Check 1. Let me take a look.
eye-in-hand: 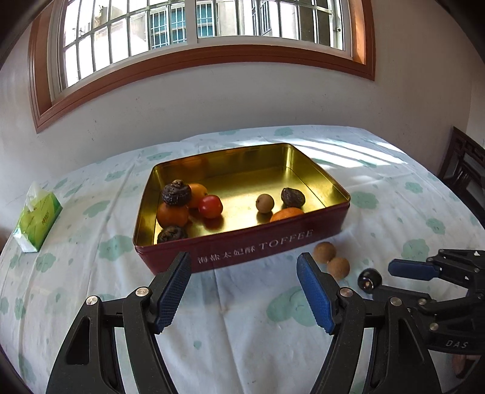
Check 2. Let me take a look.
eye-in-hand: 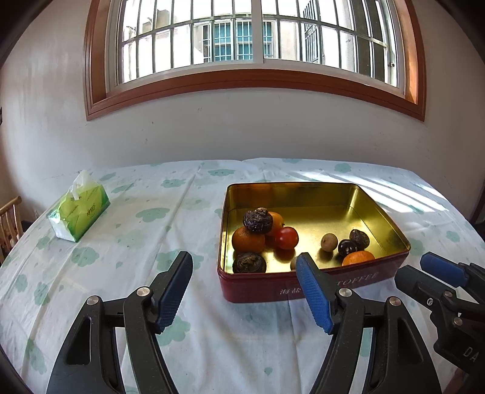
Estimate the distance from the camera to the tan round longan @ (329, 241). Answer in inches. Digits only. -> 8.9
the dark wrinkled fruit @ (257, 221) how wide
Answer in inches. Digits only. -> 1.4
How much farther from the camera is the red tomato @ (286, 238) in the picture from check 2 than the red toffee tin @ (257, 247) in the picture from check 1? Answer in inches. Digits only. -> 2.0
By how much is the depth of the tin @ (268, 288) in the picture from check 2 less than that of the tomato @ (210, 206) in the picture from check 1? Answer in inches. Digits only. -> 2.6
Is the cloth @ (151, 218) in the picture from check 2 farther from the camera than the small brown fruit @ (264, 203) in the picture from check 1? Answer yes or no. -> Yes.
